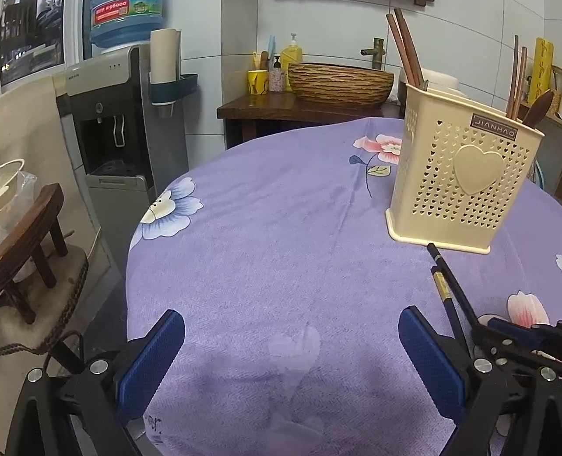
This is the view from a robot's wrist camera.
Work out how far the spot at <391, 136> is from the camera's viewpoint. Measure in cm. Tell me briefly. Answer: Seen from the camera, the spot at <391, 136> lies at a depth of 53.9 centimetres.
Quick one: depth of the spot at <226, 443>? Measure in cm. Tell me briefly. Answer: From the lens, the spot at <226, 443> is about 11.6 centimetres away.
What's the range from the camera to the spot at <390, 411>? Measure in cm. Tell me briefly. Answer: Measured from the camera, the spot at <390, 411> is 12.9 centimetres away.
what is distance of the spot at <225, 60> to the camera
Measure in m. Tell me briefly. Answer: In this image, the depth of the spot at <225, 60> is roughly 0.792 metres.
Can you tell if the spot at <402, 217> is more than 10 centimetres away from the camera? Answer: yes
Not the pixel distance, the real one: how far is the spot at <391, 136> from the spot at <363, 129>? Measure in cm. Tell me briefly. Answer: Going straight from the spot at <391, 136> to the spot at <363, 129> covers 6.8 centimetres.
